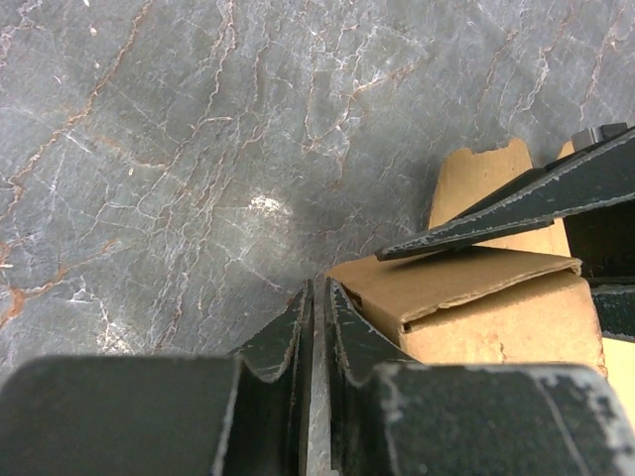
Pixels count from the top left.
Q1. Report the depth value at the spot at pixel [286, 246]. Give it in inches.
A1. 6.7

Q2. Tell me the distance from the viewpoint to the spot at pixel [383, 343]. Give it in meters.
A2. 0.086

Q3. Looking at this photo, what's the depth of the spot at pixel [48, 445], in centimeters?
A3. 2.9

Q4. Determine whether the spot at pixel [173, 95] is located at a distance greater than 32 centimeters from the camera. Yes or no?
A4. no

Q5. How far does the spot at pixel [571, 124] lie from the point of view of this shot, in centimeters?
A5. 23.3

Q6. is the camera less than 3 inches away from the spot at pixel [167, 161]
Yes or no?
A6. no

